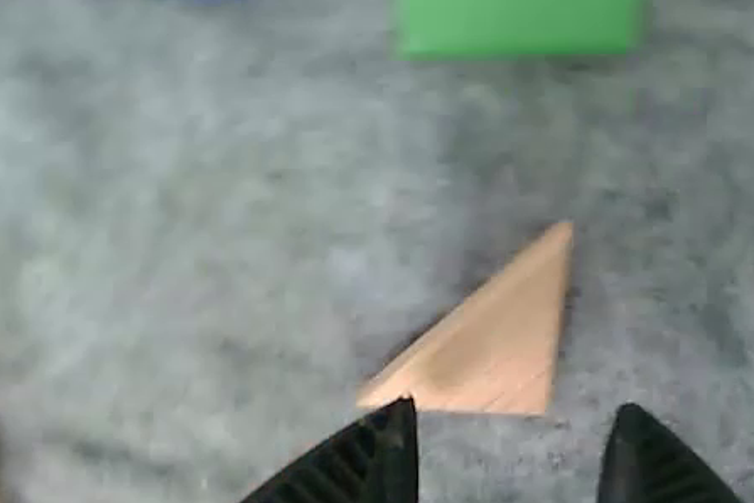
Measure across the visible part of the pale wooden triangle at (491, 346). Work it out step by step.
True span: about 2.4 cm
Opposite edges: (457, 306), (545, 410)
Apparent span = sqrt((545 - 457)^2 + (410 - 306)^2) = 136 px
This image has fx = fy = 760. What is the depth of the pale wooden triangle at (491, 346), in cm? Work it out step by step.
Distance = focal length * true span / apparent span = 760 * 2.4 / 136 = 13.4 cm
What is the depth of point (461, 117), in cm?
12.3
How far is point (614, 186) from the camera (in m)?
0.126
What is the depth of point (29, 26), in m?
0.121
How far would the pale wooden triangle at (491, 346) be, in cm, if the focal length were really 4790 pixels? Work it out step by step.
Distance = focal length * true span / apparent span = 4790 * 2.4 / 136 = 84.5 cm
